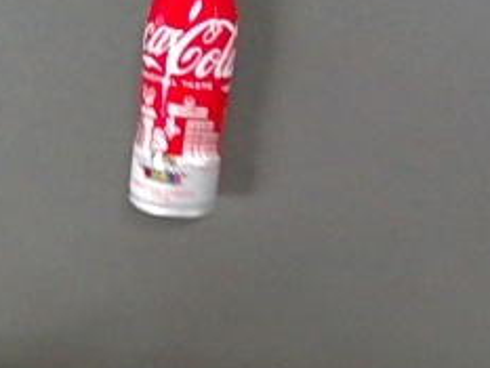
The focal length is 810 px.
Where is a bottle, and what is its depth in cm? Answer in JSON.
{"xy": [188, 57], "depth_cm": 43.8}
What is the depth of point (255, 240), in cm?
51.9
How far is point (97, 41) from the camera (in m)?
0.48
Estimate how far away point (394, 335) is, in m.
0.54
